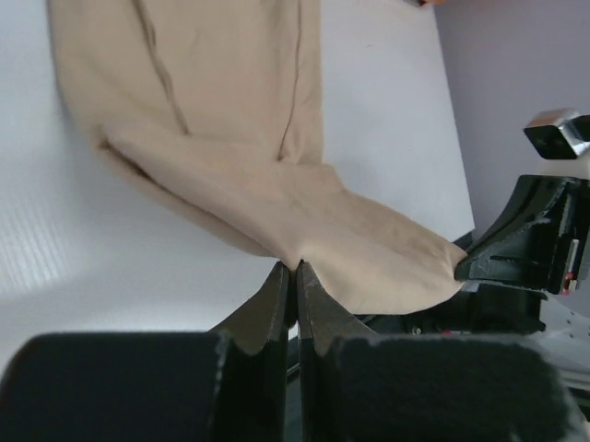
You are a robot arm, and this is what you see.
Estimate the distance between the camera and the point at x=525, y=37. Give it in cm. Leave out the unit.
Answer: 68.1
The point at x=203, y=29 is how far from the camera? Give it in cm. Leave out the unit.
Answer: 34.2
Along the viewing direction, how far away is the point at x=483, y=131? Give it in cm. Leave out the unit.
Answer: 76.5
